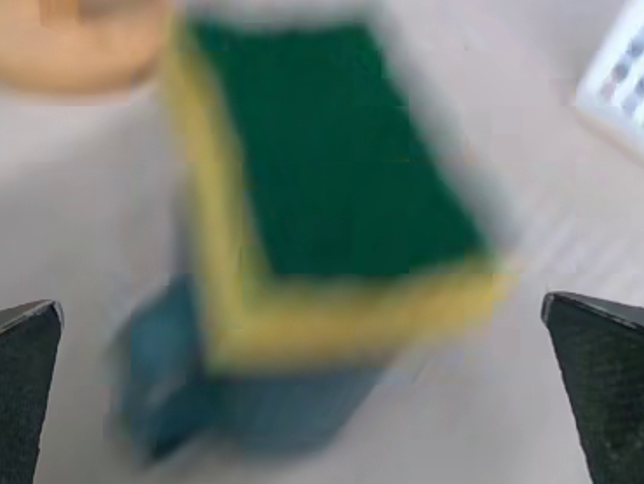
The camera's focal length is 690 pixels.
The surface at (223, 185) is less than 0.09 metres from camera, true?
no
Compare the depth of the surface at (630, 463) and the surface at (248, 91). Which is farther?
surface at (248, 91)
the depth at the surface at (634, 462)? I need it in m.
0.084
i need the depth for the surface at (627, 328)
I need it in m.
0.086
